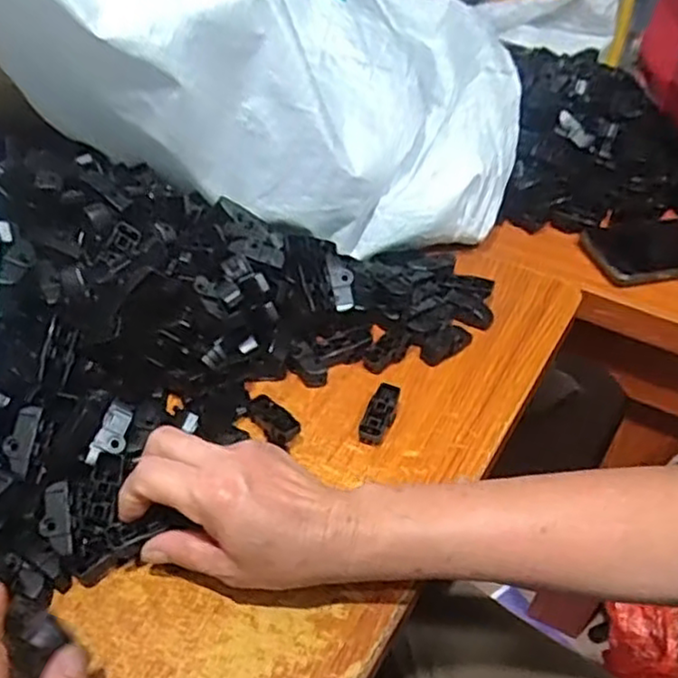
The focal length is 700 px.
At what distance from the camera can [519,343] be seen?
58.5cm

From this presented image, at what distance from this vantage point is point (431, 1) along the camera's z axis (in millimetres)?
817

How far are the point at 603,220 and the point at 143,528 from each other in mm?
549

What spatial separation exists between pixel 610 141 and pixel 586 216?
0.10 m

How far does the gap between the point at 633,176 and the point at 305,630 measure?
1.958 feet

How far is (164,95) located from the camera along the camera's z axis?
53.1 cm

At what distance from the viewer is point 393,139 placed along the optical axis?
0.61 m

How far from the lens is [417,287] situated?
59.9cm

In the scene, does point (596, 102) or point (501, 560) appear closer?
point (501, 560)

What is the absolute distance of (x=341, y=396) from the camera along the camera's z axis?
0.53 m

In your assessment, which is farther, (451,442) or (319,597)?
(451,442)

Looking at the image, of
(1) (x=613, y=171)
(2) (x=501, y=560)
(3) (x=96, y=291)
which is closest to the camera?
(2) (x=501, y=560)

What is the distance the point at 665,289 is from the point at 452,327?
217mm

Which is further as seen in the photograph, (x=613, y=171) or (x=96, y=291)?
(x=613, y=171)

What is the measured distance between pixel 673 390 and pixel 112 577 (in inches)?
21.11

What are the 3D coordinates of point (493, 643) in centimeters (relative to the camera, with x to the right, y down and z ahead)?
(12.0, 23.5, 50.2)

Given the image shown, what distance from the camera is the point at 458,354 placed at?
1.835 feet

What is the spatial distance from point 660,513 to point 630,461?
1.381ft

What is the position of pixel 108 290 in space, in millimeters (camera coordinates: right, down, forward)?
(-151, -27, 479)

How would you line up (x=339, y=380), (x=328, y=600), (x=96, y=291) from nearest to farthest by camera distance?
1. (x=328, y=600)
2. (x=96, y=291)
3. (x=339, y=380)

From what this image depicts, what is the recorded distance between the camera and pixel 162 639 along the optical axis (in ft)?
1.23

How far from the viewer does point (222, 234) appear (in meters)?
0.55

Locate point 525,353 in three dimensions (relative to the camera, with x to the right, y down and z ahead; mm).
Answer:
(153, 16, 575)
